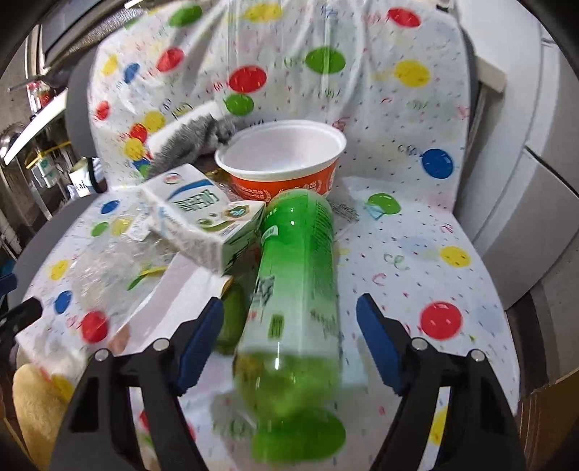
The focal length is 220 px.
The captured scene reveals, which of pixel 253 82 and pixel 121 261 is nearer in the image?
pixel 121 261

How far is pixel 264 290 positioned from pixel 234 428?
0.346ft

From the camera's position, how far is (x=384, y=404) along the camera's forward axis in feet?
0.404

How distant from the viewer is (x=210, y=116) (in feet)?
0.678

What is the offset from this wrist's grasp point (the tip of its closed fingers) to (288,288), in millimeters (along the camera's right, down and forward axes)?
(-2, -10, 1)

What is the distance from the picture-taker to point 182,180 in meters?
0.186

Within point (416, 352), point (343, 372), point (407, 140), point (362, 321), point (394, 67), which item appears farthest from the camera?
point (407, 140)

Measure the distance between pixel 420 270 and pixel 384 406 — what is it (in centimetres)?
14.8

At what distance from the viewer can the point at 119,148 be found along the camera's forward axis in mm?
296

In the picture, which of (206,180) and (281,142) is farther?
(281,142)

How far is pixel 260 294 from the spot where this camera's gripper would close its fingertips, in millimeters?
20

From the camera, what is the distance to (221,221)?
16.6cm

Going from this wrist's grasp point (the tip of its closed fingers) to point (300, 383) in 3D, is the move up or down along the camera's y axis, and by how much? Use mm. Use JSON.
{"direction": "down", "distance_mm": 31}

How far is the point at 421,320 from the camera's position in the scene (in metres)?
0.171

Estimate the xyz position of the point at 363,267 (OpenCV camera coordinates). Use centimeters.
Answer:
(7.6, 2.4, 21.9)

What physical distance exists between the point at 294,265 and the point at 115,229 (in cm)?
28.5

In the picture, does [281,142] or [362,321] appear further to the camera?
[281,142]

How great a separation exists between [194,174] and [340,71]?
22.2 cm

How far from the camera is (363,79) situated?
21.9 cm

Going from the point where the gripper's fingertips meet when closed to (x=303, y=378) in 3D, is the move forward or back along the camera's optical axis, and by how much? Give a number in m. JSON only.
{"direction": "back", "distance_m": 0.035}

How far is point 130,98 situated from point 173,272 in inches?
12.27

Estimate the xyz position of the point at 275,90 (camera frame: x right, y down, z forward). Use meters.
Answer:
(-0.017, -0.201, 0.242)

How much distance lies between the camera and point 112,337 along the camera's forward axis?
5.13 inches

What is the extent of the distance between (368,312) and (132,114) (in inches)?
16.24

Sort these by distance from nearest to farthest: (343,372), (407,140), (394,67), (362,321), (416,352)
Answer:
(416,352) < (362,321) < (343,372) < (394,67) < (407,140)

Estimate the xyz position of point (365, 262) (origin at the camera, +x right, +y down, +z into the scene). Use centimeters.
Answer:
(8.0, 1.9, 22.3)

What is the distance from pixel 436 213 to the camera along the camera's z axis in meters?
0.285
